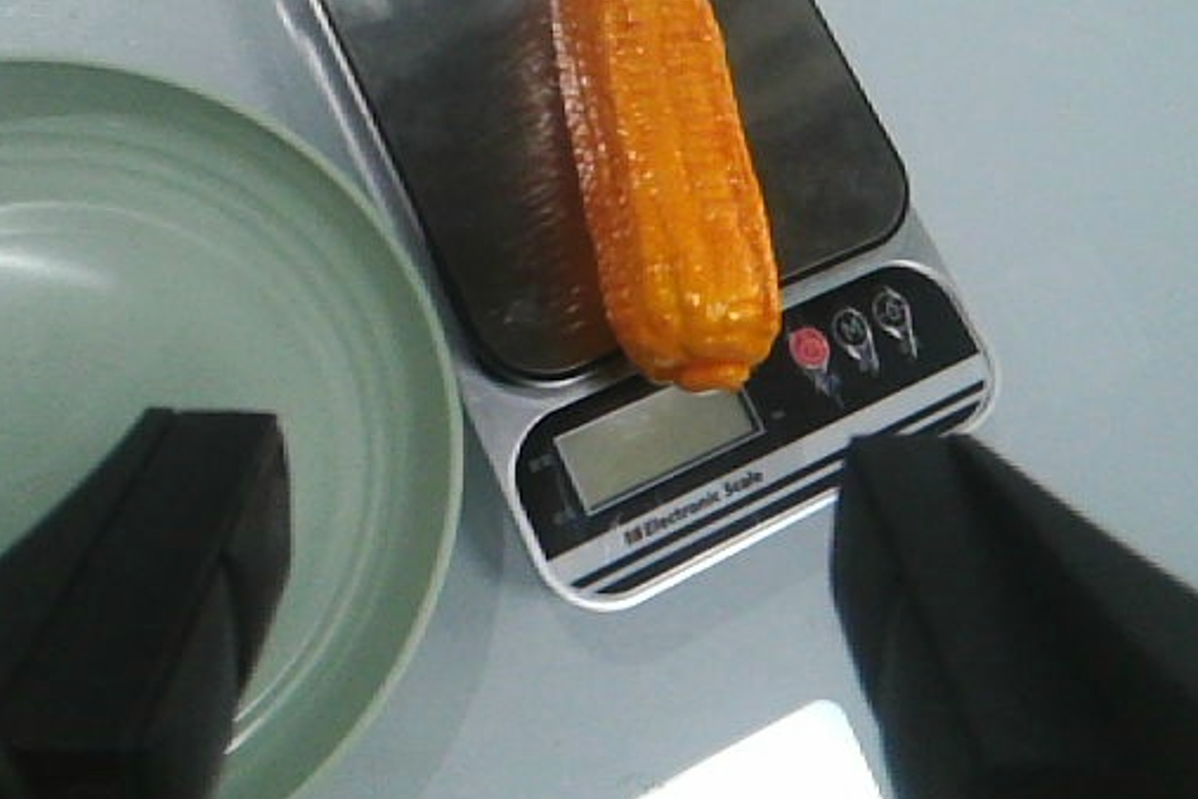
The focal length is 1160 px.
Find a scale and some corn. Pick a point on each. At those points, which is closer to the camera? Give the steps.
Scale: pixel (634, 483), depth ≈ 29.5 cm
Corn: pixel (676, 213), depth ≈ 26.4 cm
Depths: 26.4 < 29.5
Closer to the camera: corn
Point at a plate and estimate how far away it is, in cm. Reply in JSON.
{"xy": [67, 247], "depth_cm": 29.5}
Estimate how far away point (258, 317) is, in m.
0.301
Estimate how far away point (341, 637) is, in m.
0.276
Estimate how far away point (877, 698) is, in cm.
9.8
